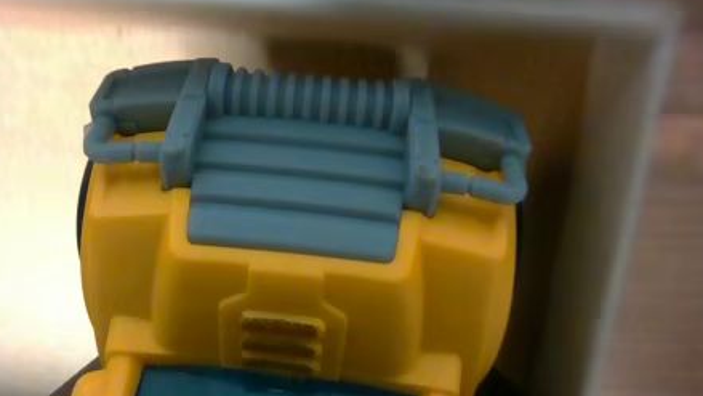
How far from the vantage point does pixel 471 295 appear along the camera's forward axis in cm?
6.7

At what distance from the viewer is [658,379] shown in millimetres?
202

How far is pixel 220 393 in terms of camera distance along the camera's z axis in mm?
64

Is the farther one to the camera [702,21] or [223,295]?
[702,21]

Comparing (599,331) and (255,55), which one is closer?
(255,55)

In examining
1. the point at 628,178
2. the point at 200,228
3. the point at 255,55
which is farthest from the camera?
the point at 628,178

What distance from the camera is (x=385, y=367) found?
2.60 inches

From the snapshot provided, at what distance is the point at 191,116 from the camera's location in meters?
0.064

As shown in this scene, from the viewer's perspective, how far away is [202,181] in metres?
0.063

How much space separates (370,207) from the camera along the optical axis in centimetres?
6.4

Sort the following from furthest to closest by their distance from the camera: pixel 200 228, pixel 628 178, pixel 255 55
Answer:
1. pixel 628 178
2. pixel 255 55
3. pixel 200 228

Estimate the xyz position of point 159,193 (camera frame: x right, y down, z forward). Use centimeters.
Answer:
(-2.4, -0.1, 6.3)

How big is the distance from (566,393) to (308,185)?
17.3 cm

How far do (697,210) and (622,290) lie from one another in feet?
0.116

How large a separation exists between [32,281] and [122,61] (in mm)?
82

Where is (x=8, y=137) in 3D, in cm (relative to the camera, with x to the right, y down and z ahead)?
(-11.0, -2.0, 15.4)

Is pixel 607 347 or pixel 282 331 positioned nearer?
pixel 282 331

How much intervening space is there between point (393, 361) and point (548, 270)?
0.444 ft

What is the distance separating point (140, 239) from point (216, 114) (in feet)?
0.064

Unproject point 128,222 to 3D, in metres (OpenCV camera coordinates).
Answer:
(-0.028, 0.003, 0.062)

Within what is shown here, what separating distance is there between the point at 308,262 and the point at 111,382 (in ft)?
0.102

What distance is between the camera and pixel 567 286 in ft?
0.618

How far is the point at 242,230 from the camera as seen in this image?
2.40 inches
